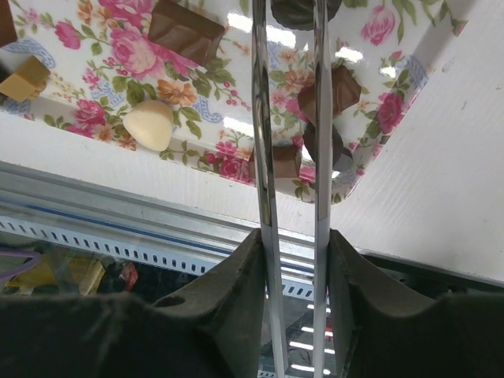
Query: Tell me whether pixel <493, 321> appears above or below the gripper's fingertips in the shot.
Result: Below.
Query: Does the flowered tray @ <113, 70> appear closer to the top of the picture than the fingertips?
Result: Yes.
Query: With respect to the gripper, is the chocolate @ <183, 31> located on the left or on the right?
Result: Left.
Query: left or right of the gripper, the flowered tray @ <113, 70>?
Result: Left.
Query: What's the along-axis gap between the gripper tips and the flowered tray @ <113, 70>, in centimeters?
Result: Roughly 11 cm.
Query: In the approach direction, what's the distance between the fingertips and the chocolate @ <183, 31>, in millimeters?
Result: Roughly 96 mm.
